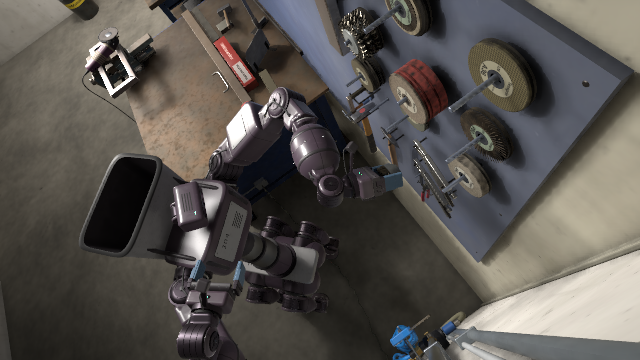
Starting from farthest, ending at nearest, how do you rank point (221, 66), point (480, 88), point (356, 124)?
point (221, 66)
point (356, 124)
point (480, 88)

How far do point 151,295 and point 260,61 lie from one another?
1981 millimetres

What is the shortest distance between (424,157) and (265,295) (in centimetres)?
141.9

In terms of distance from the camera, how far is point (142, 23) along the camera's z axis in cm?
412.8

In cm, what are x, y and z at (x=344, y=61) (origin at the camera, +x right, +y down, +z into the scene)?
(9.4, -45.7, 138.8)

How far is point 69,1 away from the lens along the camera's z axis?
4.173m

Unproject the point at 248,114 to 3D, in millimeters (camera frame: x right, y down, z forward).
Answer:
(-235, -216, 1185)

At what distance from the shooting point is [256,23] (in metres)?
2.311

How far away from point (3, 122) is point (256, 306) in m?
3.904

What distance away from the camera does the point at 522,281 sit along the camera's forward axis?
1251 mm

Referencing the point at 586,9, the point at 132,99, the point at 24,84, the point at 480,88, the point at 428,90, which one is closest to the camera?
the point at 586,9

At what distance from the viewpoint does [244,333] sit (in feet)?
8.234

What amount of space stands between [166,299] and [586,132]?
9.541 ft

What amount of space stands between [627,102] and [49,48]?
223.84 inches

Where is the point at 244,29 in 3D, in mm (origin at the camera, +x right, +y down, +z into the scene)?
(-501, -1000, 2391)

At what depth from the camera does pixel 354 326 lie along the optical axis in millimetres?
2333

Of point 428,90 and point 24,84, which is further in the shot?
point 24,84

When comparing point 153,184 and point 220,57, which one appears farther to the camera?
point 220,57

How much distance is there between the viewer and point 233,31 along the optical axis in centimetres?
241.3

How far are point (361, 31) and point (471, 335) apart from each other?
725 mm

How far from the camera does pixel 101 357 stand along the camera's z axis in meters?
2.737

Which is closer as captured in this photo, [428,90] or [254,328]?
[428,90]

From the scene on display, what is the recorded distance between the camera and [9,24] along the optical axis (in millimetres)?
4340
